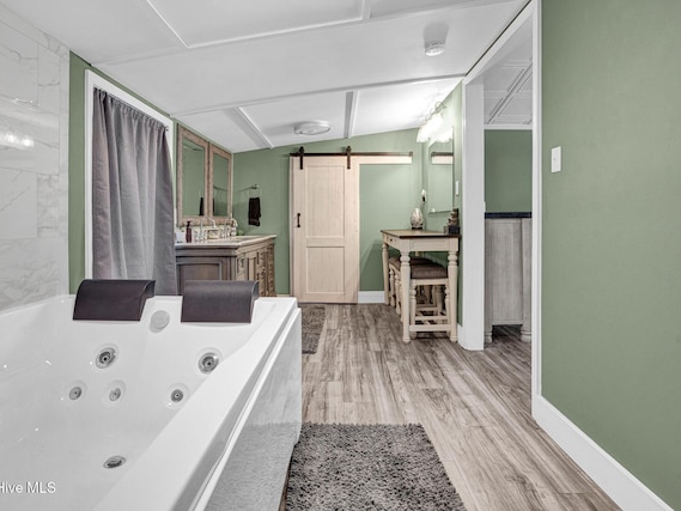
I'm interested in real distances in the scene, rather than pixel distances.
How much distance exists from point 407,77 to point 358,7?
4.03ft

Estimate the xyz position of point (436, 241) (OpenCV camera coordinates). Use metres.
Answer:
(0.76, -0.11, 3.53)

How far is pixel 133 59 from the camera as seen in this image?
2.35 metres

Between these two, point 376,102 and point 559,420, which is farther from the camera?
point 376,102

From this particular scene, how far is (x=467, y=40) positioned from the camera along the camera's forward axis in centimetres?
279

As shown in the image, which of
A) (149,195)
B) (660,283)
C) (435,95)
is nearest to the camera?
(660,283)

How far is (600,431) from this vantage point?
5.37ft

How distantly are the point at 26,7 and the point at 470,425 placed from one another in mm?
2632

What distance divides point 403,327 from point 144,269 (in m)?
2.00

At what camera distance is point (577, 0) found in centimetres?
177

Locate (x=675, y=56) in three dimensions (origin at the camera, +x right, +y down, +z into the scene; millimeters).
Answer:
(944, -561, 1270)

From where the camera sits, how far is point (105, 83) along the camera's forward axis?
96.8 inches

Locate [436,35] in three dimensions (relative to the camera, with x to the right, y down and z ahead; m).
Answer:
(0.57, -1.31, 2.64)

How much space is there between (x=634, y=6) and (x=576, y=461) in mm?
1638

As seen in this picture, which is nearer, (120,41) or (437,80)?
(120,41)

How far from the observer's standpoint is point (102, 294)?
1759 millimetres

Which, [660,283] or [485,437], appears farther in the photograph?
[485,437]

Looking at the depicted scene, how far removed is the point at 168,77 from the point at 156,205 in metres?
0.93

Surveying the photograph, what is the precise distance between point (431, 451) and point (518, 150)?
4.13 metres

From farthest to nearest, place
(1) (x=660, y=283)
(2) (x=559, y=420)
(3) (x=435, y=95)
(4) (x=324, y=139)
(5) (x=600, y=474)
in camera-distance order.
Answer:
(4) (x=324, y=139) > (3) (x=435, y=95) > (2) (x=559, y=420) > (5) (x=600, y=474) > (1) (x=660, y=283)

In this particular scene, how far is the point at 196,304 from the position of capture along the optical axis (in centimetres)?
169

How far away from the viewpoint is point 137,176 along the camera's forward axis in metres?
2.81

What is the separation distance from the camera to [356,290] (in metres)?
5.42
